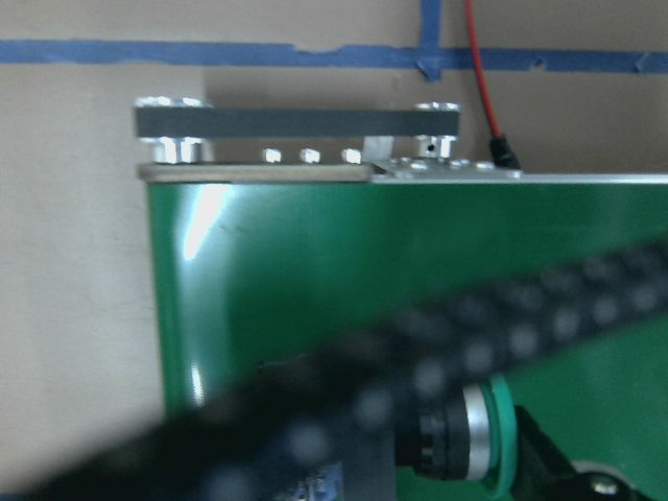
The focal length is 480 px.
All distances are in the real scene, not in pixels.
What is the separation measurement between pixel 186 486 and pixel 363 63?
190 millimetres

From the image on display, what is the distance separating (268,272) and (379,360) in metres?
0.066

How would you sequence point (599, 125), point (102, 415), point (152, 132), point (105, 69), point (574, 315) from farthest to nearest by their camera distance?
point (102, 415) → point (599, 125) → point (105, 69) → point (152, 132) → point (574, 315)

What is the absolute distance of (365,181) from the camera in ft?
0.553

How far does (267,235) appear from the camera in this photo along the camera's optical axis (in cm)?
17.2

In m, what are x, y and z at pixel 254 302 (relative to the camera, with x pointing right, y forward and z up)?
(-0.030, 0.178, -0.018)

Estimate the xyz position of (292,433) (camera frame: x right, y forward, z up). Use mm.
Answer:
(-10, 111, -42)

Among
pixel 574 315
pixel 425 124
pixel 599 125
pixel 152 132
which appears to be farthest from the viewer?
pixel 599 125

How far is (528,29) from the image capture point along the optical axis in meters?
0.226

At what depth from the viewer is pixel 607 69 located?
23.3 centimetres

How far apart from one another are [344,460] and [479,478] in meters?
0.039

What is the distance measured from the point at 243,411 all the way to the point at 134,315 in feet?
0.504

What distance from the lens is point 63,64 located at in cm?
21.8

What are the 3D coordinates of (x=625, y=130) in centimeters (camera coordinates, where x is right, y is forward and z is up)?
(14.4, 24.1, 6.1)

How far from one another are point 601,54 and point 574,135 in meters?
0.039

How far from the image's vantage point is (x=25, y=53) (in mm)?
216

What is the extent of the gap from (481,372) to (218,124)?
0.115 meters

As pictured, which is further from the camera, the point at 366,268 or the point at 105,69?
the point at 105,69

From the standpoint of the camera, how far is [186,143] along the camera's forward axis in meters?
0.165

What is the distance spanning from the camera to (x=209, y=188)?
0.166 m

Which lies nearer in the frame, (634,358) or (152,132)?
(152,132)

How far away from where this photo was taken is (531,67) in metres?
0.231

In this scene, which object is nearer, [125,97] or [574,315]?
[574,315]
